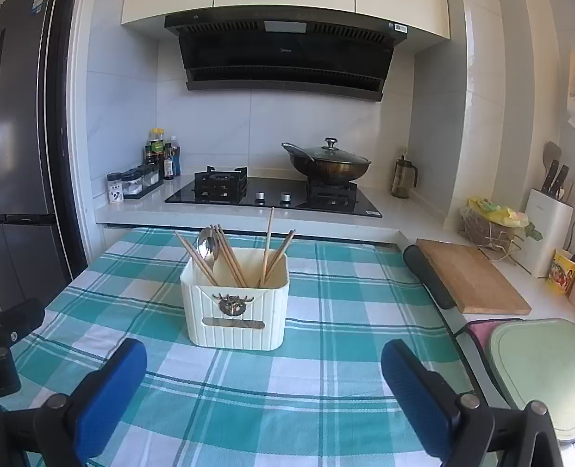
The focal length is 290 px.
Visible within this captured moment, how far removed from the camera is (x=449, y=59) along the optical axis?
812 millimetres

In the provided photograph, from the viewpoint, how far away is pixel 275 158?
52.99 inches

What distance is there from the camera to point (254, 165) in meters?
1.360

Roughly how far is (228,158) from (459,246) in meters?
1.080

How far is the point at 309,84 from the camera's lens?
3.673 ft

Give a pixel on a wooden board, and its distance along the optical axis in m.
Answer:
(471, 278), 0.549 m

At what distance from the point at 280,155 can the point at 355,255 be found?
73.9 centimetres

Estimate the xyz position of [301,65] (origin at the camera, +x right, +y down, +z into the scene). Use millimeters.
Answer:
(71, -710, 1046)

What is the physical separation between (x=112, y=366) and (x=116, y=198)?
3.234ft

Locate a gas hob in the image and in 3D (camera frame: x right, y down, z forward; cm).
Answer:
(275, 195), at (-4.5, -14.2, 106.0)

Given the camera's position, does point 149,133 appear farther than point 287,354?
Yes

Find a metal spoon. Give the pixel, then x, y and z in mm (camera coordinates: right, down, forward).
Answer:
(206, 247), at (-139, 23, 478)

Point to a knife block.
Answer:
(548, 232)

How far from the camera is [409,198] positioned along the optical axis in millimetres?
1242

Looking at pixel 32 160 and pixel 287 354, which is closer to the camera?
pixel 287 354

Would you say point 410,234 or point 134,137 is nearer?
point 410,234

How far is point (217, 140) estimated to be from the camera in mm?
1308

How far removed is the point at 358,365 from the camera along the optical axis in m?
0.421

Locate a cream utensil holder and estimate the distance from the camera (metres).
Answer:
[236, 306], 0.395 metres

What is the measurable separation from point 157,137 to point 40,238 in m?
0.714

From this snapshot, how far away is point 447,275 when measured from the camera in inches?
21.76

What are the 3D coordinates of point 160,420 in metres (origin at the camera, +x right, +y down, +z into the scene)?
(-0.164, 0.245, 0.288)

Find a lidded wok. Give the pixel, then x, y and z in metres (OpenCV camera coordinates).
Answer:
(328, 163), at (0.142, -0.241, 0.950)
